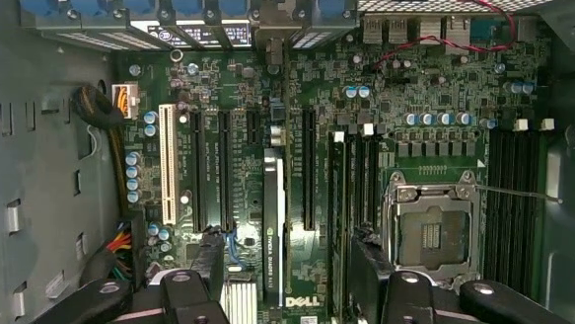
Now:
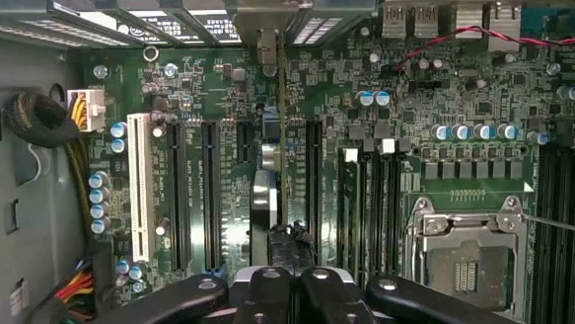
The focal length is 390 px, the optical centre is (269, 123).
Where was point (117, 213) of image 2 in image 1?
[148, 187]
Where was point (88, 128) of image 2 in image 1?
[128, 116]
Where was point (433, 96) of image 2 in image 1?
[404, 90]
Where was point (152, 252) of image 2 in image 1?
[177, 217]
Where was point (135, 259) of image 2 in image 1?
[164, 222]
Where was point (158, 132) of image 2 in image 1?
[183, 119]
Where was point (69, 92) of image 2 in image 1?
[113, 86]
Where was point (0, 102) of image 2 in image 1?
[69, 93]
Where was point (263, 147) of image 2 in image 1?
[272, 128]
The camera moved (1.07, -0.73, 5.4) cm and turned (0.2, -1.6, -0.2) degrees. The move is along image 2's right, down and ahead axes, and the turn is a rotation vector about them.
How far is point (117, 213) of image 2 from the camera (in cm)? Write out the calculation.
In image 1: (148, 187)
Lens distortion: small
Without the rotation = (148, 187) rotated by (-0.2, 1.6, 0.2) degrees = (160, 187)
Disparity in x = 160 - 117 = 43 px
Pixels from centre = 160 - 269 = -109 px
Depth = (focal length * move right - pixels from centre * move ahead) / disparity = (390 * 1.07 - (-109) * 5.4) / 43 = (417.3 - (-588.6)) / 43 = 1005.9 / 43 = 23.4 cm
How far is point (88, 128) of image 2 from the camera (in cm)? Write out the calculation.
In image 1: (128, 116)
Lens distortion: small
Without the rotation = (128, 116) rotated by (-0.2, 1.6, 0.2) degrees = (140, 117)
Disparity in x = 140 - 88 = 52 px
Pixels from centre = 140 - 269 = -129 px
Depth = (focal length * move right - pixels from centre * move ahead) / disparity = (390 * 1.07 - (-129) * 5.4) / 52 = (417.3 - (-696.6)) / 52 = 1113.9 / 52 = 21.4 cm
